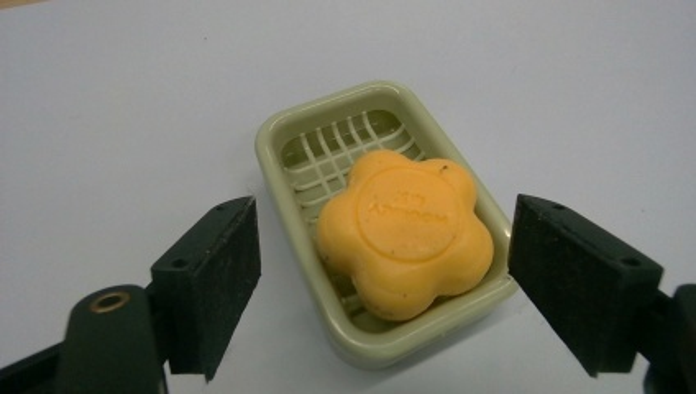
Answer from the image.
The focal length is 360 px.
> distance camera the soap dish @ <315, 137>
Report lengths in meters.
0.185 meters or so.
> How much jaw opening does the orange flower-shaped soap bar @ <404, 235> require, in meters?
It's about 0.061 meters across.
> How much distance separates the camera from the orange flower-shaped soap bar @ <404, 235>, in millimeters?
It's 122 millimeters away.
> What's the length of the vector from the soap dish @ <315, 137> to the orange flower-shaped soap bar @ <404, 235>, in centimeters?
Best guess: 8.5 centimeters.
